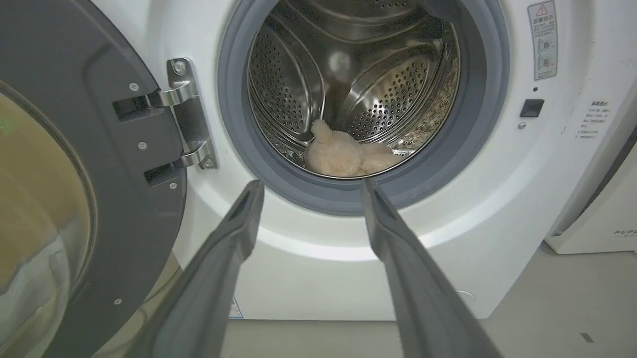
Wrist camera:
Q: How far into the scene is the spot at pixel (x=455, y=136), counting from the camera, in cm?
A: Estimated at 34 cm.
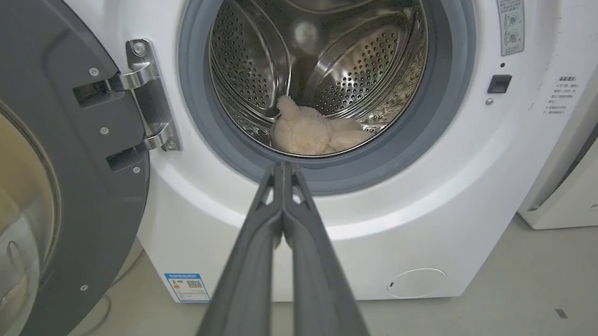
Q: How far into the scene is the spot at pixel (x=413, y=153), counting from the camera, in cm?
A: Estimated at 36 cm.
